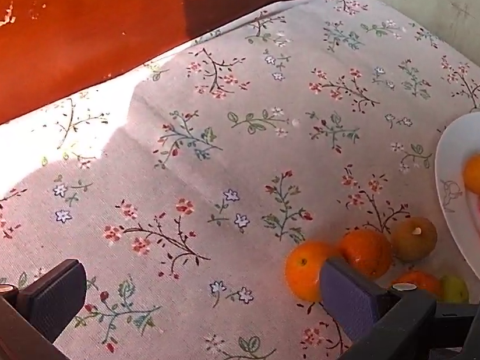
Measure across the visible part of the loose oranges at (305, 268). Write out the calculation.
Physical size ≈ 3.2 cm
Edge pixels: (295, 297), (317, 240)
Size in pixels = √((317 − 295)² + (297 − 240)²) = 61 px
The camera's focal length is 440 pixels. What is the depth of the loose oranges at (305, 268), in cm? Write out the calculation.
Depth = focal length × physical size / size in pixels = 440 × 3.2 / 61 = 23.1 cm
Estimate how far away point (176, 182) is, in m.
0.27
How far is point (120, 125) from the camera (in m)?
0.29
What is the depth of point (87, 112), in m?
0.30
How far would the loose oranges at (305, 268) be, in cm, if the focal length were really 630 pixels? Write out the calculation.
Depth = focal length × physical size / size in pixels = 630 × 3.2 / 61 = 33.0 cm
